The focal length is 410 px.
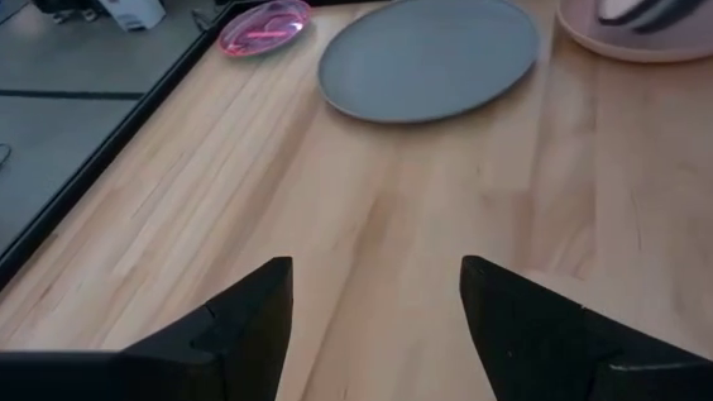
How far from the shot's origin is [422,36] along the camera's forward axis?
550mm

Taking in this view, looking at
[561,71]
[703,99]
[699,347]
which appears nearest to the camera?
[699,347]

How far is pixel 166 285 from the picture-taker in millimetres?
390

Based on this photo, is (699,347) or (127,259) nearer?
(699,347)

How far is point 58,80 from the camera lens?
2847 millimetres

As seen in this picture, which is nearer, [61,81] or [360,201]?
[360,201]

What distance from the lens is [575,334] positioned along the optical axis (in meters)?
0.065

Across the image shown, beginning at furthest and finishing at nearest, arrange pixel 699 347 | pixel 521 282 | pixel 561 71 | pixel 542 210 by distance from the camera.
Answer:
pixel 561 71, pixel 542 210, pixel 699 347, pixel 521 282

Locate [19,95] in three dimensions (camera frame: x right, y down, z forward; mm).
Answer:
(-2407, -750, 2846)

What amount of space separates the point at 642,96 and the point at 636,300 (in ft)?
0.737

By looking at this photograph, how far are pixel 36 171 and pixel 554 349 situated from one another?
2762mm

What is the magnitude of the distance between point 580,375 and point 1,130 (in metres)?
3.443

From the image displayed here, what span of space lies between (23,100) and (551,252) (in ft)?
11.619

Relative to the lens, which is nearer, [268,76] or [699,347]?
[699,347]

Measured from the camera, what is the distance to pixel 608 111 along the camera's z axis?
401mm

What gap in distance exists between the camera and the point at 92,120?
237.6cm

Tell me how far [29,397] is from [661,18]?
23.28 inches

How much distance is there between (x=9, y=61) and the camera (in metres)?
3.254

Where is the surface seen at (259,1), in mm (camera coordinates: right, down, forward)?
(-173, -355, 729)

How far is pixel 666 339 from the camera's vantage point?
26.8 centimetres

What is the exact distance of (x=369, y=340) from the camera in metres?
0.311

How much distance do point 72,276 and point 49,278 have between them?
30 mm

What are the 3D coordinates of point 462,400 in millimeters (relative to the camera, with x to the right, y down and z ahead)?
(70, 133, 272)
